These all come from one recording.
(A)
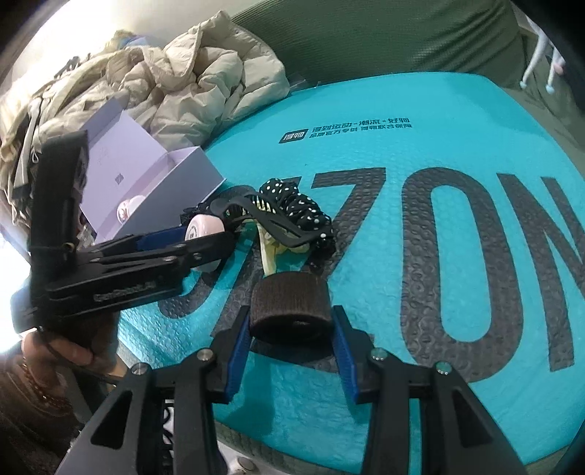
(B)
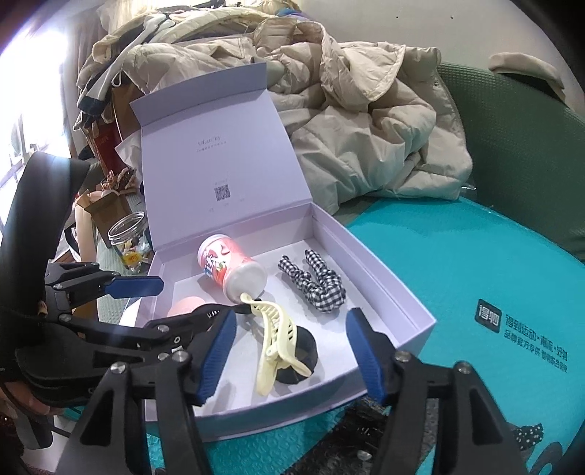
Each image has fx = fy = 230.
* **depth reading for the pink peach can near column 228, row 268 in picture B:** 8.5 inches
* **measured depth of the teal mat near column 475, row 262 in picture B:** 9.3 inches
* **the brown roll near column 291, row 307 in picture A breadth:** 1.5 inches
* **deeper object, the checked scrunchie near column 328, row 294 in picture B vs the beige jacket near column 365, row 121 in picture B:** The beige jacket
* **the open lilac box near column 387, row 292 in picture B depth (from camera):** 6.9 inches
